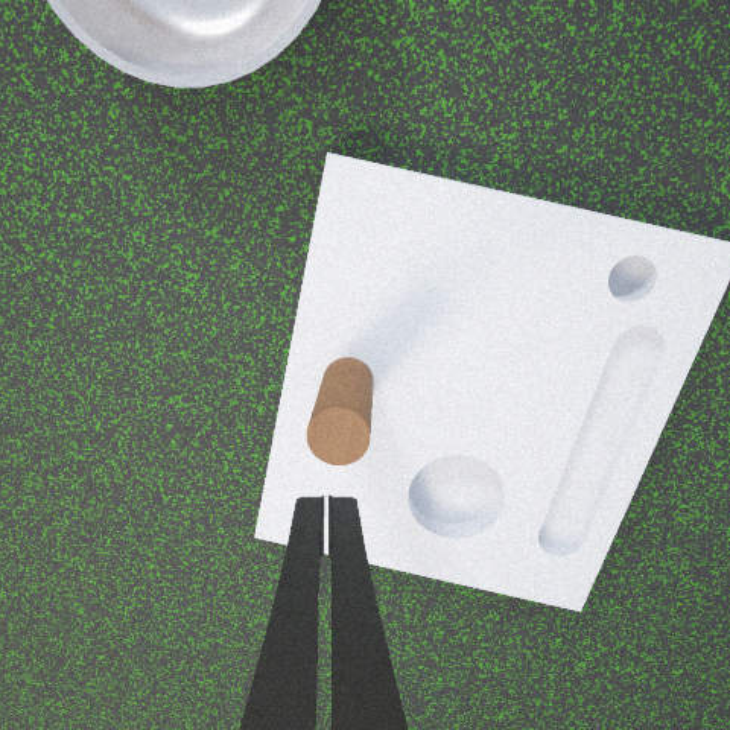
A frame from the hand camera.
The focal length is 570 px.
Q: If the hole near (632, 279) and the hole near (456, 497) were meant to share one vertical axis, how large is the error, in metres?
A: About 0.100 m
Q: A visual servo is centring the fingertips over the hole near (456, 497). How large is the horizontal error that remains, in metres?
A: About 0.062 m
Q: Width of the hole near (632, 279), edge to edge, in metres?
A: About 0.015 m
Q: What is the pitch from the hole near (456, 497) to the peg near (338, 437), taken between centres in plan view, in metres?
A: About 0.063 m
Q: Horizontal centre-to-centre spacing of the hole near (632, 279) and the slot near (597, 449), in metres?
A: About 0.063 m
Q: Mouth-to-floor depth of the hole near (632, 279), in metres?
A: About 0.009 m
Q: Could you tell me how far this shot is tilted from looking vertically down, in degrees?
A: About 19°
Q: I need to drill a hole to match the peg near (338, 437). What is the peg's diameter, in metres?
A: About 0.019 m
